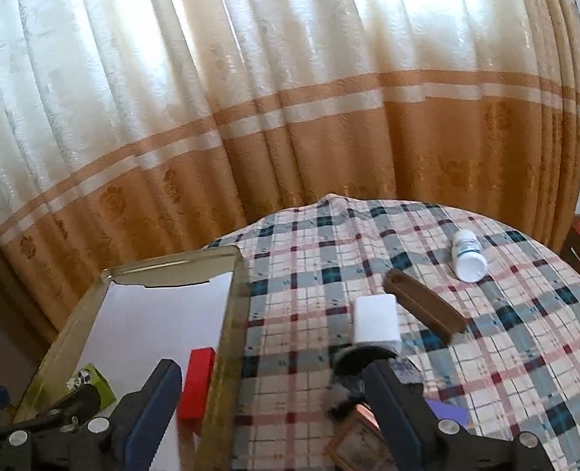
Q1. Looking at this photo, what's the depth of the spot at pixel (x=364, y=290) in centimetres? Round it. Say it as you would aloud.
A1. Thirty centimetres

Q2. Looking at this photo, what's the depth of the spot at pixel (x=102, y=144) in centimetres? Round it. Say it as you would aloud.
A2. Sixty centimetres

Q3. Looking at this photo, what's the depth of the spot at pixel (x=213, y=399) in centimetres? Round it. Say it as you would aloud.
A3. Seventeen centimetres

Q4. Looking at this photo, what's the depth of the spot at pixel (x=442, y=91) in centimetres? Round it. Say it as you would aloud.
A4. Fifty-five centimetres

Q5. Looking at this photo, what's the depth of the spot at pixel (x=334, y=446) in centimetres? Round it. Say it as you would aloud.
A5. Fifteen centimetres

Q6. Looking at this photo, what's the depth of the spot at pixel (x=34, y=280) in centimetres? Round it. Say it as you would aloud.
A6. Seventy-three centimetres

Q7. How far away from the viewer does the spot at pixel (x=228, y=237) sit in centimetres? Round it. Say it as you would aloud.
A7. Forty-four centimetres

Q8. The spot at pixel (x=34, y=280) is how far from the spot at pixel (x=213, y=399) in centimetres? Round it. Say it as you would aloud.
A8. Ninety-six centimetres

